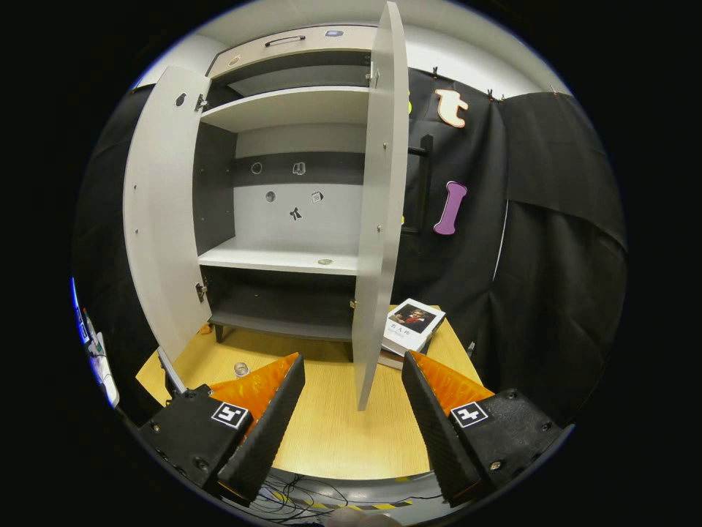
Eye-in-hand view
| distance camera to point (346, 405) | 432 mm |
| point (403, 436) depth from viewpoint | 328 mm |
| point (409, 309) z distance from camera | 700 mm |
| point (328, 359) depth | 594 mm |
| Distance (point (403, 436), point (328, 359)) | 347 mm |
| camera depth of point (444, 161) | 865 mm |
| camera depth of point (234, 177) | 608 mm |
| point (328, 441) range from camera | 316 mm |
